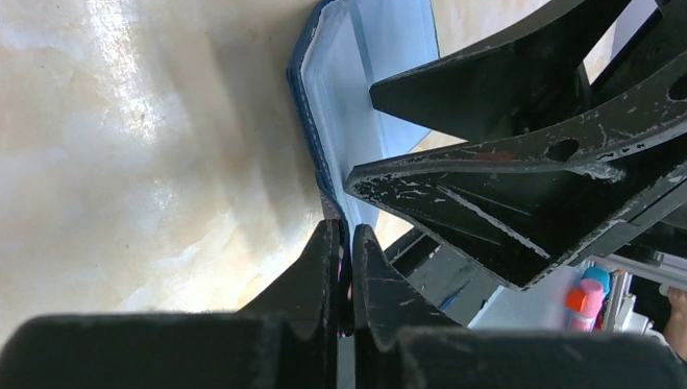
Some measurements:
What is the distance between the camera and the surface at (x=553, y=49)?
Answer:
7.0 inches
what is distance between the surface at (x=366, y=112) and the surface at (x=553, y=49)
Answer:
3.3 inches
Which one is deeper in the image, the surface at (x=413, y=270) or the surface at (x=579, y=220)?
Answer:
the surface at (x=413, y=270)
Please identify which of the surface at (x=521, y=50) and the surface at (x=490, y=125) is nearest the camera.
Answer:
the surface at (x=521, y=50)
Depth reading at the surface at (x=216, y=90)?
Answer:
6.7 inches
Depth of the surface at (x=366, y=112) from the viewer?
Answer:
8.4 inches
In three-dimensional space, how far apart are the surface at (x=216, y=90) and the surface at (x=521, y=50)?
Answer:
4.8 inches
